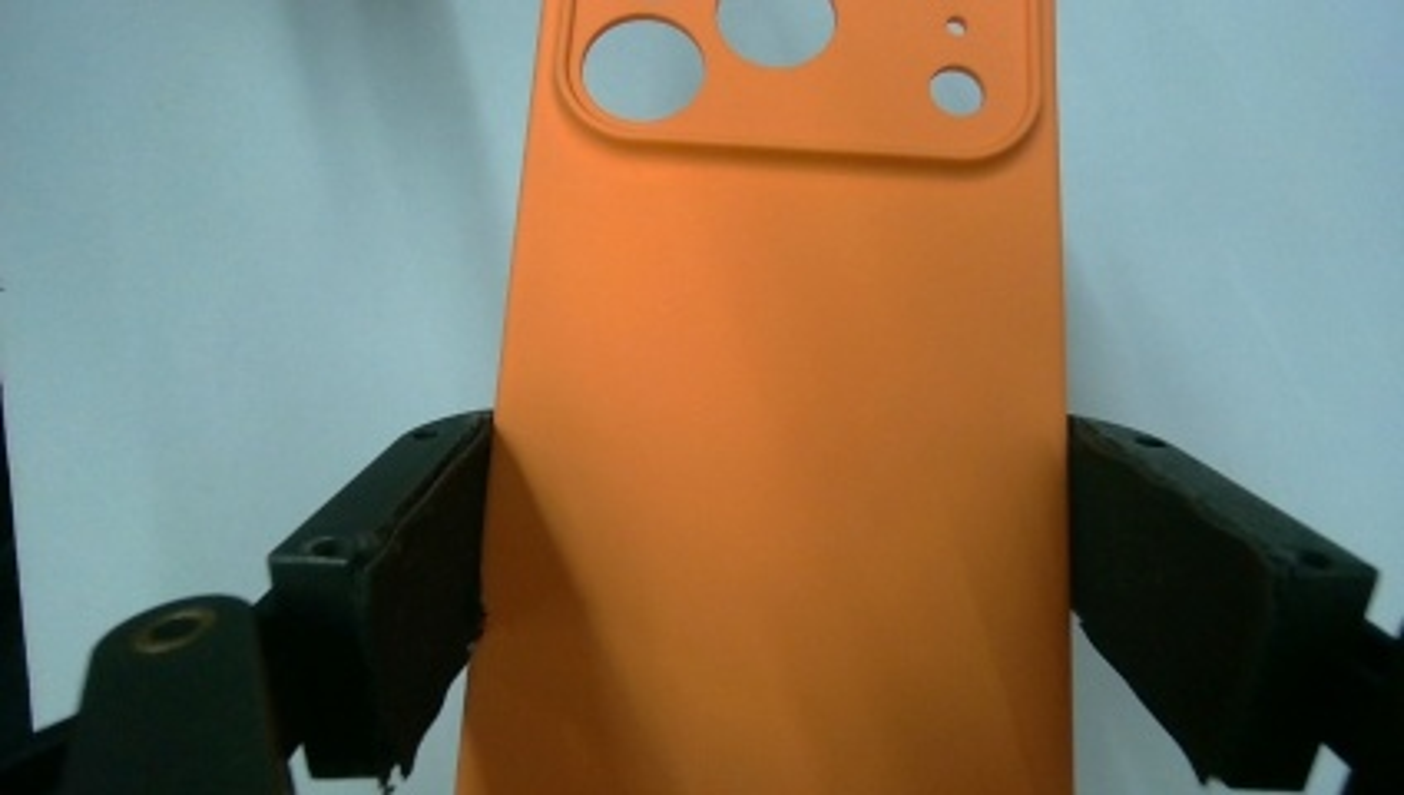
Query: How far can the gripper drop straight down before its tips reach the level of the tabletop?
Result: 1.9 inches.
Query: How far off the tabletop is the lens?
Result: 6.2 inches.
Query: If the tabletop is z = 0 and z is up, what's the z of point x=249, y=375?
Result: 0.0 inches.
